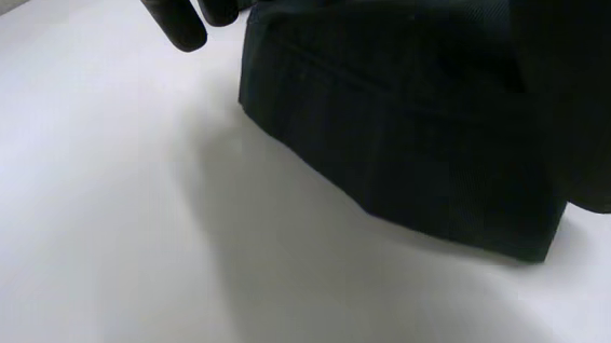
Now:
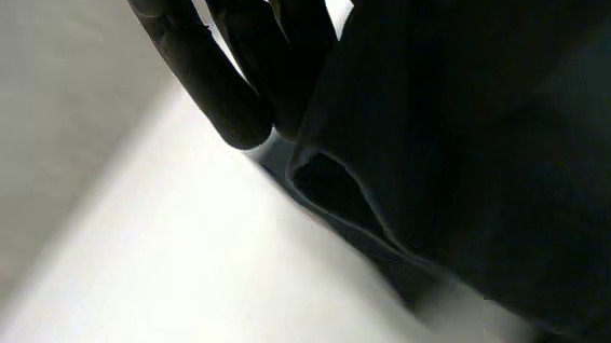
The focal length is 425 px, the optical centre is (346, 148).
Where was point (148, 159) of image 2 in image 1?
[85, 3]
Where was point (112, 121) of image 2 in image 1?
out of view
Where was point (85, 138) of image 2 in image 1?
out of view
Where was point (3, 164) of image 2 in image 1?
out of view
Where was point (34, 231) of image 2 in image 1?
out of view
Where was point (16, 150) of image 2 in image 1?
out of view
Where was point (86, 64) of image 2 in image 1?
out of view
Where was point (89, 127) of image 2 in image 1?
out of view
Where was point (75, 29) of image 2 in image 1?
out of view
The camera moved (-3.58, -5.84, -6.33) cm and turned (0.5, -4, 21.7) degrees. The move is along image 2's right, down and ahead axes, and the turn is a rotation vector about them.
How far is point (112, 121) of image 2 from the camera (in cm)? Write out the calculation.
Match in image 1: out of view, so can't triangulate
Estimated depth ≈ 61.3 cm
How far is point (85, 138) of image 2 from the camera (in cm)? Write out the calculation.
Match in image 1: out of view, so can't triangulate
Estimated depth ≈ 59.6 cm
